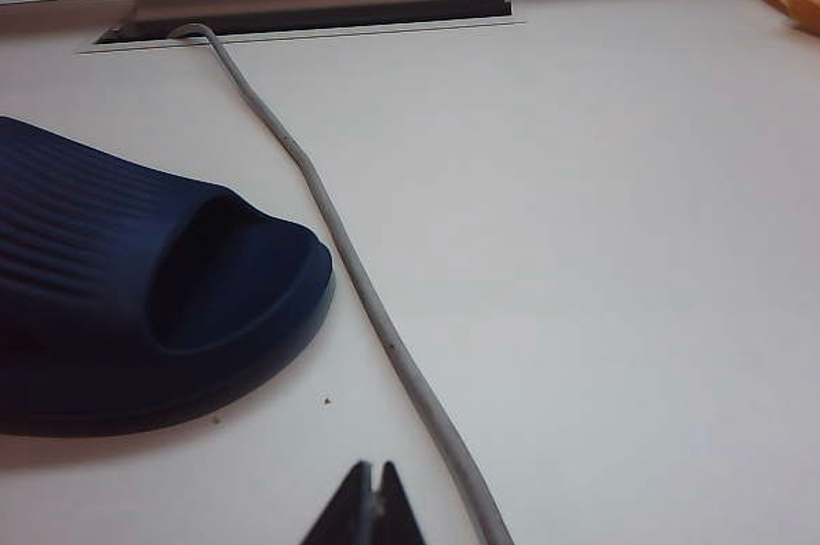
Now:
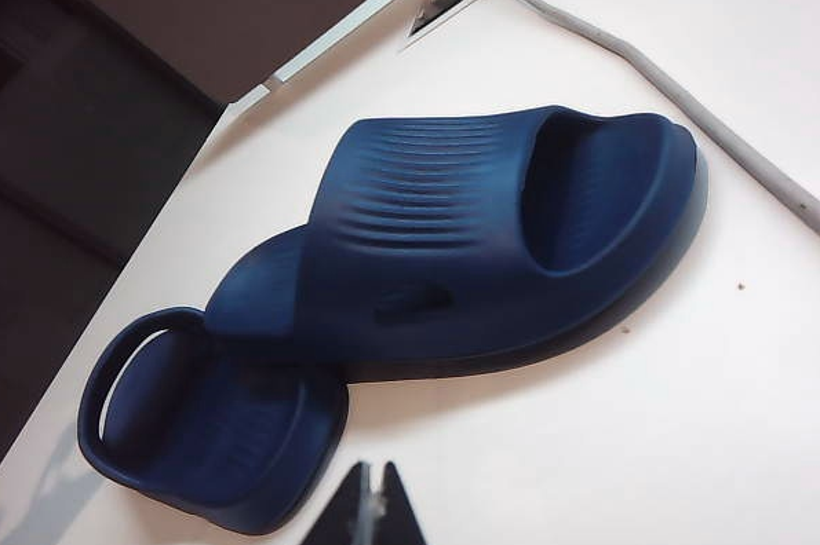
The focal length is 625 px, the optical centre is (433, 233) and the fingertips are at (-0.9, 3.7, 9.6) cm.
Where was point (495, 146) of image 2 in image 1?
[150, 204]
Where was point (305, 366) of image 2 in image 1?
out of view
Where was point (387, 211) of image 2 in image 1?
[0, 230]
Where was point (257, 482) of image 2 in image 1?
out of view
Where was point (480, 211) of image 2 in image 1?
[111, 264]
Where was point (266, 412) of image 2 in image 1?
out of view
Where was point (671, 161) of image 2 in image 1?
[308, 275]
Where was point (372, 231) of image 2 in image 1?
out of view
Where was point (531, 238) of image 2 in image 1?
[155, 308]
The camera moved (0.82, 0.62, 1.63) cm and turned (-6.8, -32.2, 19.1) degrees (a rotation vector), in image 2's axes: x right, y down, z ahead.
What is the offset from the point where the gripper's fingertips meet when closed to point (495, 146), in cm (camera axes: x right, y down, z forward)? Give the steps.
Match in image 1: (150, 204)
Lens distortion: small
Without the rotation = (150, 204) rotated by (6.8, 32.2, -19.1) degrees = (506, 165)
Shift in y = 165 - 146 = 19 px
Pixels from centre = 165 - 233 = -68 px
Depth = (focal length * move down - pixels from centre * move ahead) / shift = (625 * 0.62 - (-68) * 1.63) / 19 = (387.5 - (-110.84)) / 19 = 498.34 / 19 = 26.2 cm
Right of the camera = (x - centre x) * depth / focal length = (495 - 433) * 26.2 / 625 = 2.6 cm
Down from the camera = (y - centre y) * depth / focal length = (146 - 233) * 26.2 / 625 = -3.6 cm
From the fingertips = (right, down, depth) - fingertips = (2.6, -3.6, 26.2) - (-0.9, 3.7, 9.6) = (3.5, -7.3, 16.6) cm
Between the fingers? no
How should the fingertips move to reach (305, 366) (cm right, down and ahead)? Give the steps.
Match in image 1: out of view, so can't triangulate
Depth by eye ≈ 31.8 cm
Right of the camera = (x - centre x) * depth / focal length = (305 - 433) * 31.8 / 625 = -6.5 cm
Down from the camera = (y - centre y) * depth / focal length = (366 - 233) * 31.8 / 625 = 6.8 cm
From the fingertips = (right, down, depth) - fingertips = (-6.5, 6.8, 31.8) - (-0.9, 3.7, 9.6) = (-5.6, 3.1, 22.2) cm
Between the fingers? no
